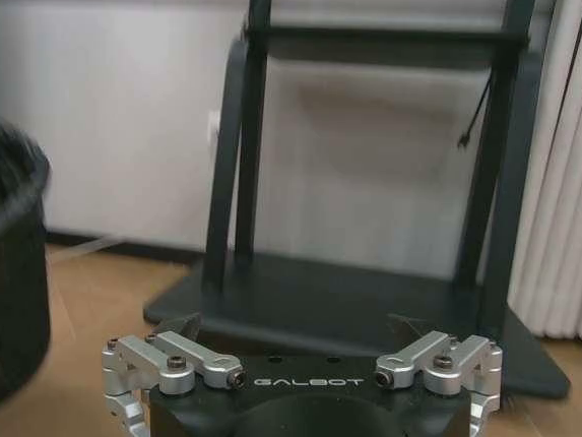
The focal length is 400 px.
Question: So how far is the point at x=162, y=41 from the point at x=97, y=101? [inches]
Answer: About 9.8 in.

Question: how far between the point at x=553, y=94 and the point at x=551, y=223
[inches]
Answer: About 10.1 in.

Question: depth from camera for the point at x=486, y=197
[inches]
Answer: About 33.5 in.

